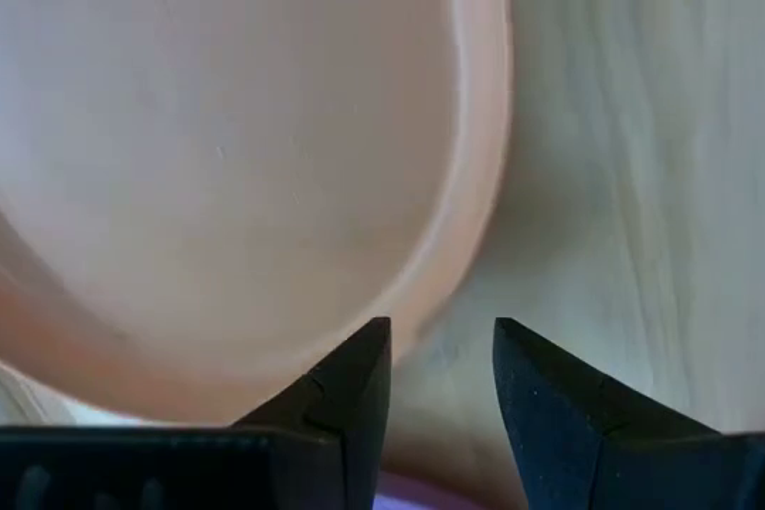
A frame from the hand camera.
> Give me the range from the camera to the tan plate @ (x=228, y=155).
a) 70 mm
b) 38 mm
c) 237 mm
d) 128 mm
d)
> Figure out whether the tan plate lies left or right of the hand.
a) left
b) right
a)
